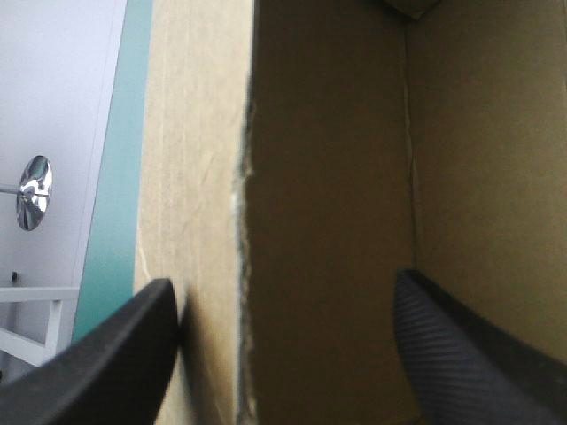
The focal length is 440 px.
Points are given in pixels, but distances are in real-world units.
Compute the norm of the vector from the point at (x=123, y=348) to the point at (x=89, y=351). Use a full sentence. Taking depth into account, the point at (x=123, y=348) and the point at (x=89, y=351) are 0.6 cm apart.
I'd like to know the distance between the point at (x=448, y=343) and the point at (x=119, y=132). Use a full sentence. The distance of the point at (x=448, y=343) from the point at (x=119, y=132) is about 50.6 cm.
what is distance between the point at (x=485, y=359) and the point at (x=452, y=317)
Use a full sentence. A string stretched from the point at (x=485, y=359) to the point at (x=452, y=317) would measure 1.5 cm.
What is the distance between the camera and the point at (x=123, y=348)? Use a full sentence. The point at (x=123, y=348) sits 8.4 cm from the camera.
